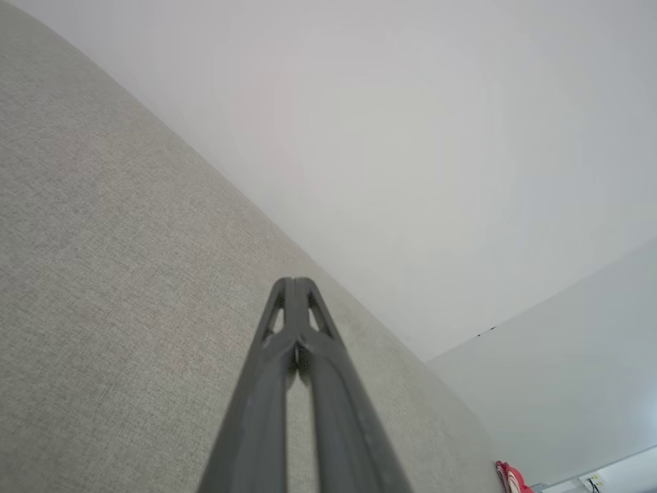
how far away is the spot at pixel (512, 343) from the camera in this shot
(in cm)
88.8 cm
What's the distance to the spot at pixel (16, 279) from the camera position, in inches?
6.4 in
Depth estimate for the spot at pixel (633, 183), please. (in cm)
67.1 cm
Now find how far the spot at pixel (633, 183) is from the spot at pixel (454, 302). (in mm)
403 mm
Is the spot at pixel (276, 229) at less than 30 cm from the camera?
no
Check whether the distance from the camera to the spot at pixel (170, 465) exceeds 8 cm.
yes
